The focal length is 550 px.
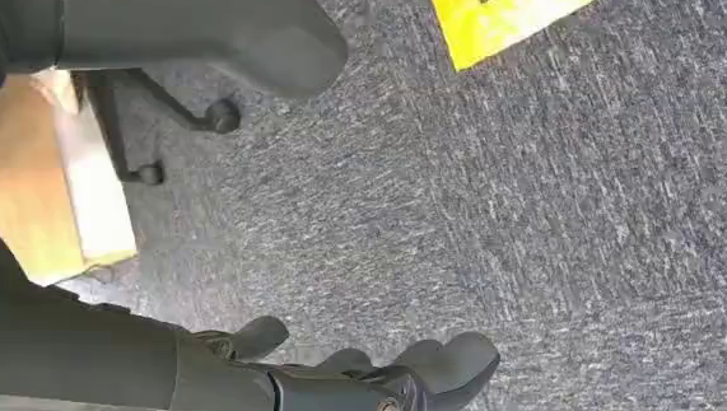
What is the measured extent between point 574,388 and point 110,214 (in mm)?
1323

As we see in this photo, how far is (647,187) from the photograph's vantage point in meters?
0.606

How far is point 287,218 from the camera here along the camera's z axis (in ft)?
3.430

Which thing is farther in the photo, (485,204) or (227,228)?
(227,228)

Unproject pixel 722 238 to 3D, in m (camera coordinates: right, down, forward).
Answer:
(0.363, 0.034, 0.565)

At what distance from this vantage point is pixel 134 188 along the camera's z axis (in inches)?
59.45

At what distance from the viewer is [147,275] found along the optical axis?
4.973 ft

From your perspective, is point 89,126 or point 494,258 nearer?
point 494,258

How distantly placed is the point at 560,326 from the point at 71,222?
135.5cm

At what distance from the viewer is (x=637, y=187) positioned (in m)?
0.613

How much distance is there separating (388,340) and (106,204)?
1.028 metres

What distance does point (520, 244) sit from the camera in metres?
0.721

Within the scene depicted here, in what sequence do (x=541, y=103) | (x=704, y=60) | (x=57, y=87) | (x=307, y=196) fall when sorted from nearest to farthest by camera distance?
(x=704, y=60) < (x=541, y=103) < (x=307, y=196) < (x=57, y=87)

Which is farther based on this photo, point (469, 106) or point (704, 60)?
point (469, 106)

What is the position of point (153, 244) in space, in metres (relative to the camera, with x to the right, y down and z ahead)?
(-0.568, 0.107, 1.467)

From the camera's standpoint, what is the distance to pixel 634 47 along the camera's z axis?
0.597 meters

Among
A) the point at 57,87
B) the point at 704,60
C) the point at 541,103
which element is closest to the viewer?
the point at 704,60

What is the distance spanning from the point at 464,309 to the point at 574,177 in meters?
0.251

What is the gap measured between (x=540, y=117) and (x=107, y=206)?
4.216 ft

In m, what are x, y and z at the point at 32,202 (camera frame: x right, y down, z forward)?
(-0.897, -0.007, 1.454)

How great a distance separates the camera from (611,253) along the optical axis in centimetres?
64.3

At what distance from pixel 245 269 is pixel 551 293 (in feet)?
2.231

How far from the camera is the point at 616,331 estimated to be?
65.1cm
